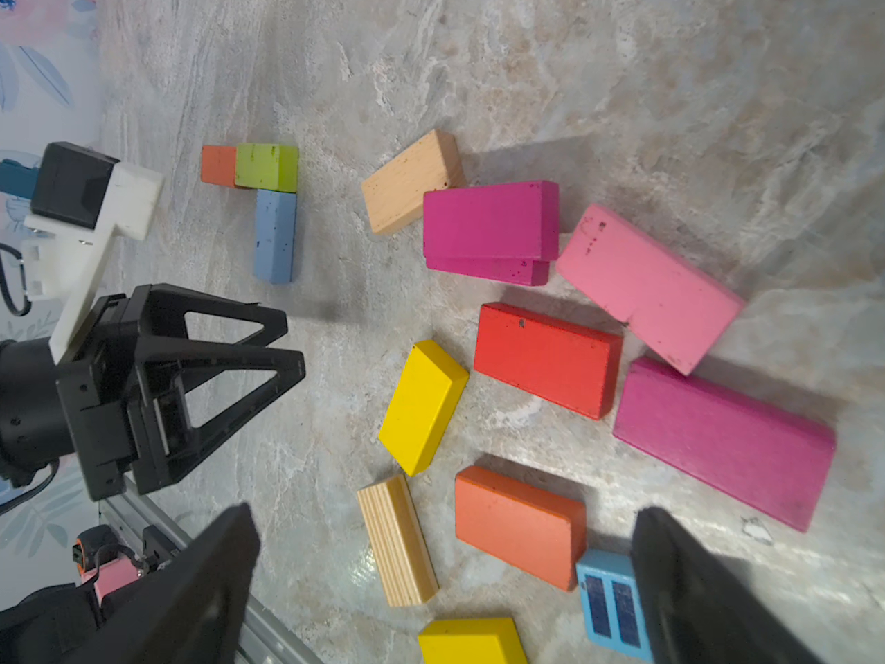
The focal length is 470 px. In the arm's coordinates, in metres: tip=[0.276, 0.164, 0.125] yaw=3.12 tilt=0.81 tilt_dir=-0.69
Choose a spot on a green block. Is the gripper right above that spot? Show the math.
Green block: pixel (266, 166)
Spot straight below the gripper: (627, 416)
Error right in the image ≈ -0.248 m
Error up in the image ≈ 0.116 m
Image right, in the arm's axes = (cos(yaw), sin(yaw)) = (cos(3.12), sin(3.12)) = (-1.000, 0.022)
Image up, in the arm's axes = (-sin(yaw), cos(yaw)) = (-0.022, -1.000)
Move = error right × image right + error up × image up = -0.248 × (-1.000, 0.022) + 0.116 × (-0.022, -1.000) = (0.245, -0.121) m
Goal = tip + move = (0.276, 0.164) + (0.245, -0.121) = (0.521, 0.043) m
Length of the move = √(0.245² + (-0.121)²) = 0.273 m
Lined up (within 0.02 m)? 0.273 ≥ 0.02, so no
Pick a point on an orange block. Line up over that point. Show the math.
Orange block: pixel (218, 166)
Spot straight below the gripper: (627, 416)
Error right in the image ≈ -0.321 m
Error up in the image ≈ 0.125 m
Image right, in the arm's axes = (cos(yaw), sin(yaw)) = (cos(3.12), sin(3.12)) = (-1.000, 0.022)
Image up, in the arm's axes = (-sin(yaw), cos(yaw)) = (-0.022, -1.000)
Move = error right × image right + error up × image up = -0.321 × (-1.000, 0.022) + 0.125 × (-0.022, -1.000) = (0.318, -0.132) m
Goal = tip + move = (0.276, 0.164) + (0.318, -0.132) = (0.594, 0.032) m
Length of the move = √(0.318² + (-0.132)²) = 0.344 m
Already lined up (within 0.02 m)? 0.344 ≥ 0.02, so no
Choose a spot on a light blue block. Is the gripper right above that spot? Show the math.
Light blue block: pixel (275, 238)
Spot straight below the gripper: (627, 416)
Error right in the image ≈ -0.241 m
Error up in the image ≈ 0.069 m
Image right, in the arm's axes = (cos(yaw), sin(yaw)) = (cos(3.12), sin(3.12)) = (-1.000, 0.022)
Image up, in the arm's axes = (-sin(yaw), cos(yaw)) = (-0.022, -1.000)
Move = error right × image right + error up × image up = -0.241 × (-1.000, 0.022) + 0.069 × (-0.022, -1.000) = (0.239, -0.074) m
Goal = tip + move = (0.276, 0.164) + (0.239, -0.074) = (0.515, 0.090) m
Length of the move = √(0.239² + (-0.074)²) = 0.250 m
Lined up (within 0.02 m)? 0.250 ≥ 0.02, so no
